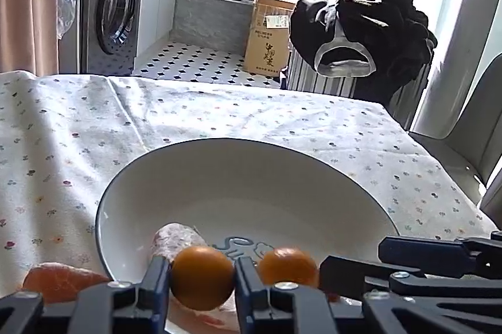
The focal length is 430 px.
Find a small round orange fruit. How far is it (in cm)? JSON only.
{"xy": [201, 270], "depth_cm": 13.7}
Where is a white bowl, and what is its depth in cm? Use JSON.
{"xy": [252, 198], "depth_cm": 33.6}
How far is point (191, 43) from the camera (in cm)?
282.5
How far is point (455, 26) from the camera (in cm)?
107.5
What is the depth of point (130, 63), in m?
2.191
